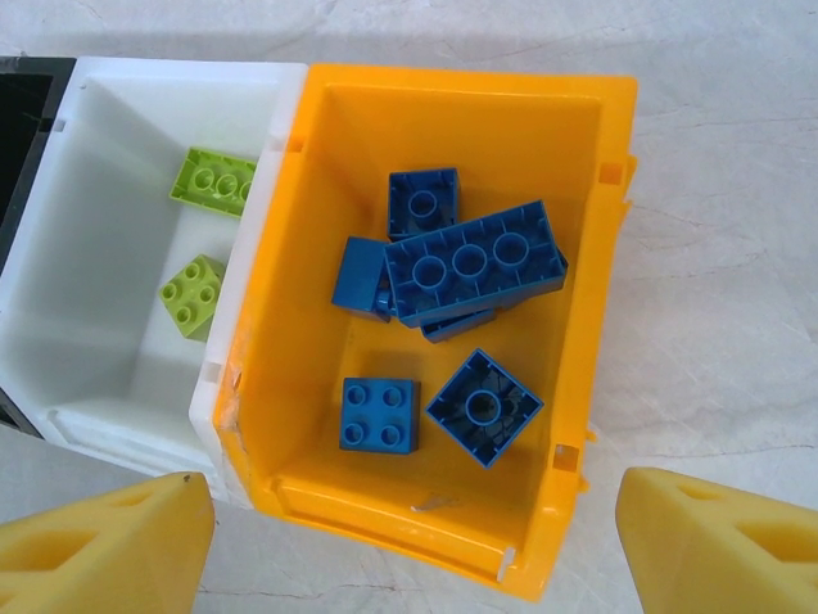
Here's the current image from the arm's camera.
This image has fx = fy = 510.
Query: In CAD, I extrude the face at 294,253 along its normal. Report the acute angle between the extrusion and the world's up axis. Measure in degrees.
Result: 86
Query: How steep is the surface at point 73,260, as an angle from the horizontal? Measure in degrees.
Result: 90
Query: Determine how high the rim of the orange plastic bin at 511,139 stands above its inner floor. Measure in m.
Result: 0.076
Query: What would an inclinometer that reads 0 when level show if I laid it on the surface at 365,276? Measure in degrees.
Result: 2
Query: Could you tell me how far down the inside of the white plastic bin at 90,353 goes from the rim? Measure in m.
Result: 0.076
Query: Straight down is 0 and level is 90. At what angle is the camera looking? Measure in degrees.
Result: 19
